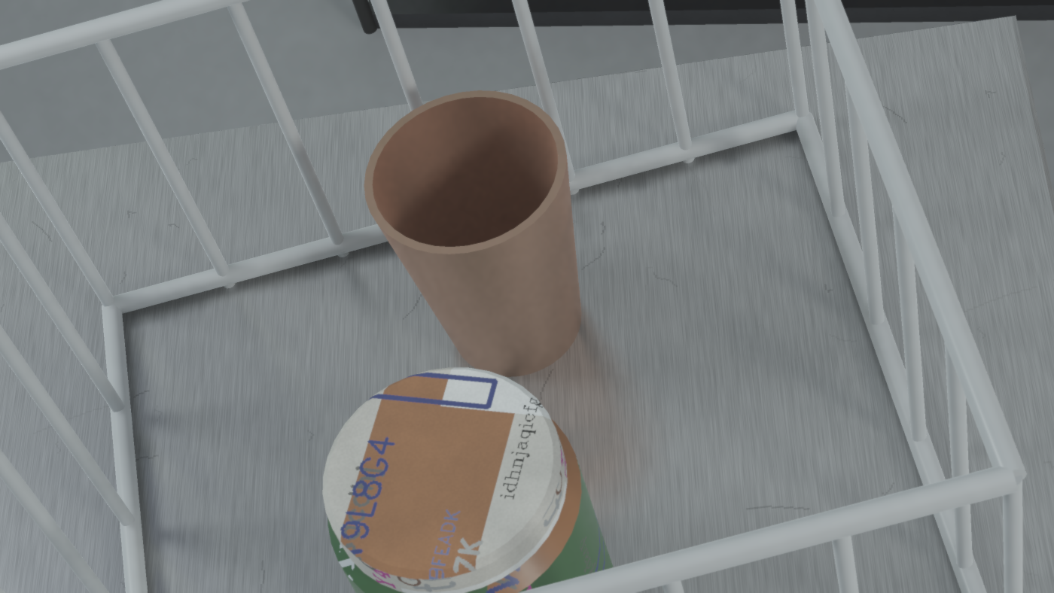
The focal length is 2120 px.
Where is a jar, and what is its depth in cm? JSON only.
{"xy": [458, 491], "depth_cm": 64.7}
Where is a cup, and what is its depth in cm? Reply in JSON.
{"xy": [476, 196], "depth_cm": 78.6}
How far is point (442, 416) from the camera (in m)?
0.664
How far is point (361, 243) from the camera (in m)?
0.834
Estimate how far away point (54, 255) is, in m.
0.869
